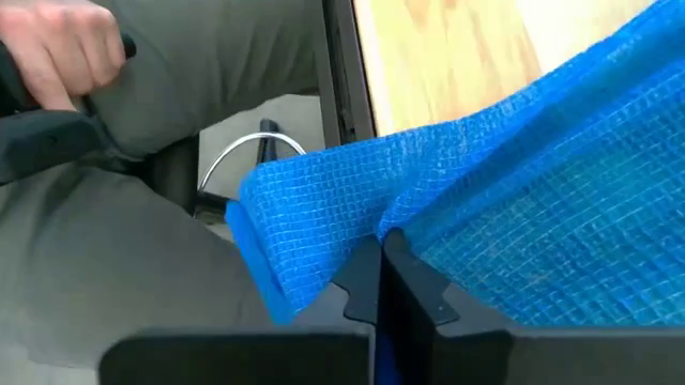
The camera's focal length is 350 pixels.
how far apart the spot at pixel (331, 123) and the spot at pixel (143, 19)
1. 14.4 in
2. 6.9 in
1
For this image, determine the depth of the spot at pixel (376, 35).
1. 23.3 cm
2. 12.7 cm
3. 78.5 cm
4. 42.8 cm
2
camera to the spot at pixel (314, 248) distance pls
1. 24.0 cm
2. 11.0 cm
2
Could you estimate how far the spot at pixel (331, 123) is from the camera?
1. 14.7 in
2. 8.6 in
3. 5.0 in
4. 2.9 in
3
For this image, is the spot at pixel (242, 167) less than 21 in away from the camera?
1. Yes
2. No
2
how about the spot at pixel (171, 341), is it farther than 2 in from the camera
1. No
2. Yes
1
